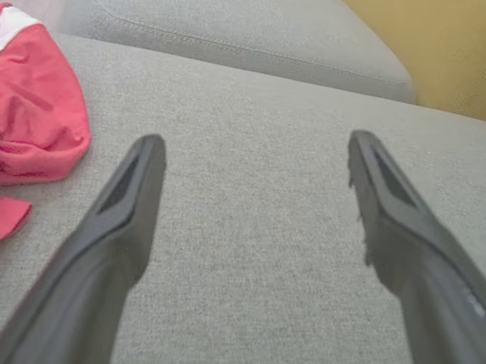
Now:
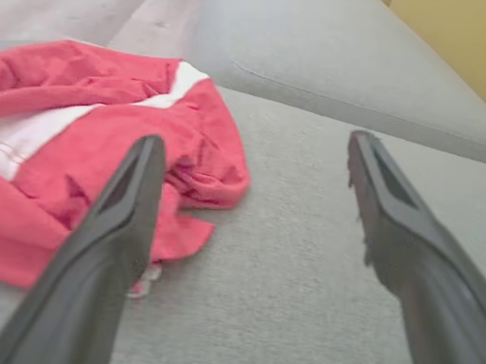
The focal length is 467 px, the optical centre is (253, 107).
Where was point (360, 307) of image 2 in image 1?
[221, 275]
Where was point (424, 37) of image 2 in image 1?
out of view
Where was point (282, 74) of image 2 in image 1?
[161, 19]
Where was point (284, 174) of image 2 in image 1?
[141, 130]
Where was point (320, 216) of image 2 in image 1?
[180, 174]
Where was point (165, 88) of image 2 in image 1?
out of view
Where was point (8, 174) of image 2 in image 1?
out of view
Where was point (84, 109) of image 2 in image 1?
out of view
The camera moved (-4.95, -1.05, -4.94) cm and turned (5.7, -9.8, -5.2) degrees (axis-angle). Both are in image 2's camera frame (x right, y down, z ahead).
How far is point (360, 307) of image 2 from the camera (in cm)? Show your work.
Same point in image 1: (221, 275)
Lens distortion: small
With the camera's turn undone = (221, 275) rotated by (-5.7, 9.8, 5.2) degrees = (283, 330)
Shift in x = 283 − 360 = -77 px
Pixels from centre = 283 − 253 = 30 px
Depth = (focal length × move right − pixels from centre × move ahead) ÷ shift = (467 × (-4.95) − 30 × (-4.94)) ÷ (-77) = (-2311.65 − (-148.2)) ÷ (-77) = -2163.45 ÷ (-77) = 28.1 cm
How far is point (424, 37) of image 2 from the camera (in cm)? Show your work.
Same point in image 1: out of view, so can't triangulate
Depth ≈ 132.5 cm
